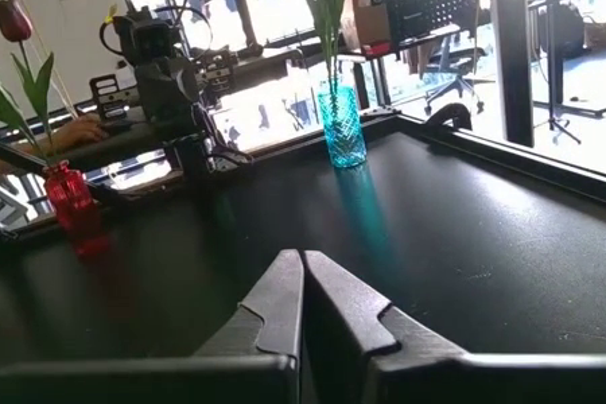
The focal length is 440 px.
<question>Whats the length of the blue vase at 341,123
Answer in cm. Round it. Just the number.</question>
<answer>12</answer>
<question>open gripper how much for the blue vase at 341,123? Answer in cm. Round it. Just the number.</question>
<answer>5</answer>
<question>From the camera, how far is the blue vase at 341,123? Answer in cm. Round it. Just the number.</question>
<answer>65</answer>
